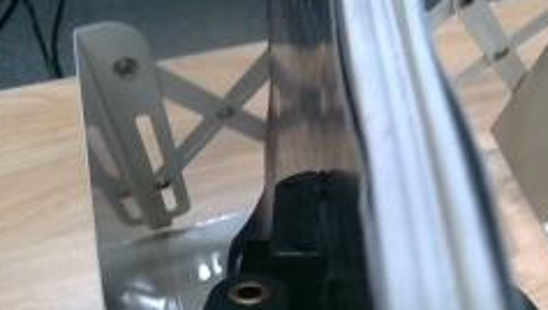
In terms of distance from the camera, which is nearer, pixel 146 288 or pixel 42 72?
pixel 146 288

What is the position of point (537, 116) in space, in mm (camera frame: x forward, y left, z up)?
(293, -156, 22)

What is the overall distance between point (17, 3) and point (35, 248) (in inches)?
46.48

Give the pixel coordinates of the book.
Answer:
(378, 82)

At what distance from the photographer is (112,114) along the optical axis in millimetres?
215

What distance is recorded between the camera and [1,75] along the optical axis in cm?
117.1

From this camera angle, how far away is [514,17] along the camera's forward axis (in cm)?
44.1

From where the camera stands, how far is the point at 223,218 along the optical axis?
0.323 metres

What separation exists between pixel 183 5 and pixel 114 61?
3.861 feet

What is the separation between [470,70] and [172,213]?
19.5 cm

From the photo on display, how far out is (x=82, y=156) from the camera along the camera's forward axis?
0.351 metres

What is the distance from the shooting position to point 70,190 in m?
0.336

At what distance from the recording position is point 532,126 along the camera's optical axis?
29.9 cm

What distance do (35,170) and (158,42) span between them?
947 millimetres

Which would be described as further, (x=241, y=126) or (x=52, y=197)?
(x=52, y=197)

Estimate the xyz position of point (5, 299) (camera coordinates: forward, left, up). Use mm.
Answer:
(297, 160, -86)

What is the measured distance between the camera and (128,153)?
0.242 m

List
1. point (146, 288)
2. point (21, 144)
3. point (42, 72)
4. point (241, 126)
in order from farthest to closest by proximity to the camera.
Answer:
1. point (42, 72)
2. point (21, 144)
3. point (146, 288)
4. point (241, 126)
